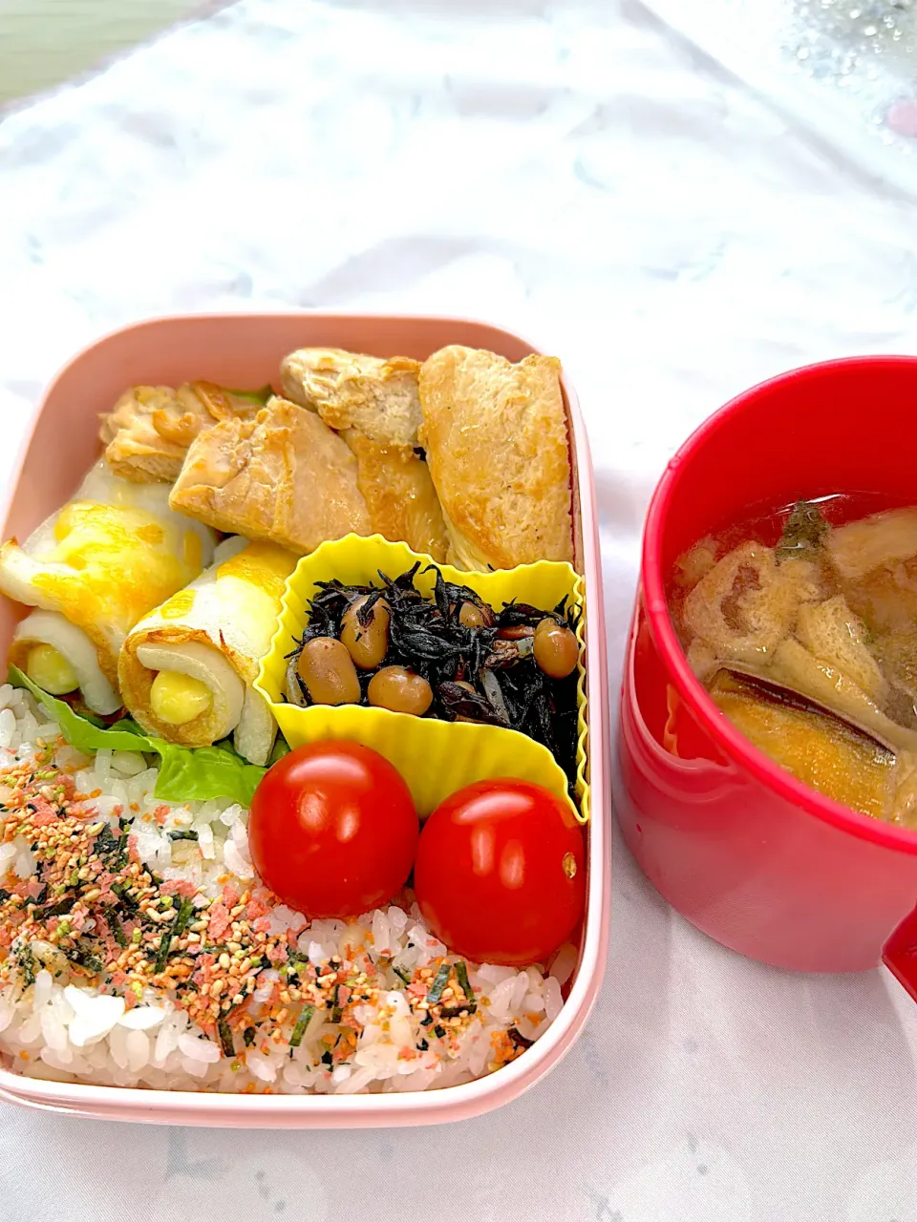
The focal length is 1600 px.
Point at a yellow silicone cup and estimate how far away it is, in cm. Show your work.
Position in the image: (405, 732)
Opposite edges: (285, 596), (588, 789)
Apparent size = sqrt((588 - 285)**2 + (789 - 596)**2) = 359 px
Real size ~ 5.8 cm
Distance = focal length * real size / apparent size = 1600 * 5.8 / 359 = 25.8 cm
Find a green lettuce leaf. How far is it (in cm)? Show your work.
Position in the image: (173, 759)
Opposite edges: (9, 681), (253, 793)
Apparent size = sqrt((253 - 9)**2 + (793 - 681)**2) = 268 px
Real size ~ 4.4 cm
Distance = focal length * real size / apparent size = 1600 * 4.4 / 268 = 26.3 cm
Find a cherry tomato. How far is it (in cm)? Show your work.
Position in the image: (332, 829)
Opposite edges: (322, 742), (344, 916)
Apparent size = sqrt((344 - 322)**2 + (916 - 742)**2) = 175 px
Real size ~ 2.6 cm
Distance = focal length * real size / apparent size = 1600 * 2.6 / 175 = 23.8 cm
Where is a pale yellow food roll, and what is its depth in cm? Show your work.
Position in the image: (210, 654)
Opposite edges: (174, 742), (254, 544)
Apparent size = sqrt((254 - 174)**2 + (742 - 544)**2) = 214 px
Real size ~ 3.6 cm
Distance = focal length * real size / apparent size = 1600 * 3.6 / 214 = 26.9 cm
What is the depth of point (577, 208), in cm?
35.4
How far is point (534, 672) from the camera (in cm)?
26.1
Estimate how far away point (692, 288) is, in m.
0.343
